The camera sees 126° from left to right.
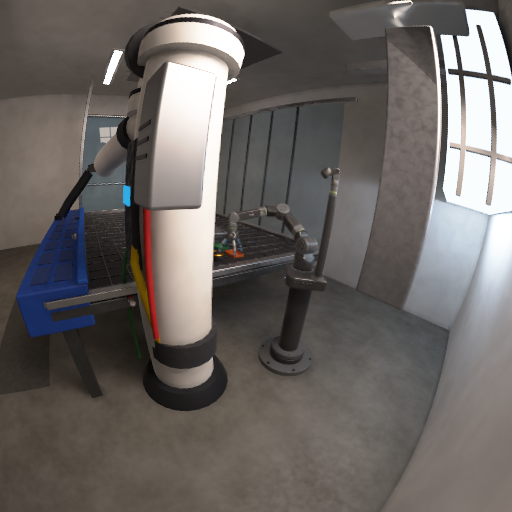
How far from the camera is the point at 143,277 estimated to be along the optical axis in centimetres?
103.2

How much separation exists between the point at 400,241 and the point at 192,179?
3.824 ft

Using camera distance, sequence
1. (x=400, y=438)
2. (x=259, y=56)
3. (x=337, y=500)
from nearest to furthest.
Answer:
(x=337, y=500) → (x=400, y=438) → (x=259, y=56)

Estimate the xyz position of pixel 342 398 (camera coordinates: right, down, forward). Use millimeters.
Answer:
(656, 1081, 1450)

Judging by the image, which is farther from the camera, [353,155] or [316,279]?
[353,155]

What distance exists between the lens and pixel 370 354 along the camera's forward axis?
1.952 m

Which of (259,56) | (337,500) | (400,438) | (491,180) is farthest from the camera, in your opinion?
(259,56)

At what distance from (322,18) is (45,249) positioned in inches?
127.94

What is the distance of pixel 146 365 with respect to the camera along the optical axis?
1465mm

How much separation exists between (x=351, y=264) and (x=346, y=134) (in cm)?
208.0

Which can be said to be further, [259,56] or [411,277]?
[259,56]

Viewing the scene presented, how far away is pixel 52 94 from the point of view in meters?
2.674

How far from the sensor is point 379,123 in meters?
2.692

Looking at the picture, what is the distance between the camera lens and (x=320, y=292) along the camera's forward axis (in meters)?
3.211

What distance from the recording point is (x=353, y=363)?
183.5 cm

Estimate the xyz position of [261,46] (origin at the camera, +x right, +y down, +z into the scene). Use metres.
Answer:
(0.056, -2.152, 1.703)

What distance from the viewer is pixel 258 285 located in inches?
127.10

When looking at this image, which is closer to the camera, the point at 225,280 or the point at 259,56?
the point at 225,280

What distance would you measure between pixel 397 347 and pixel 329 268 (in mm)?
1923

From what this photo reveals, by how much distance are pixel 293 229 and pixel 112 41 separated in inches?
132.43

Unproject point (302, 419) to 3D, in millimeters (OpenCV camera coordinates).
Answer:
(313, 1099, 1274)

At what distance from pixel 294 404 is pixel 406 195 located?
5.064 feet

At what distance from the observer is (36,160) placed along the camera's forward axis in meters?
3.018
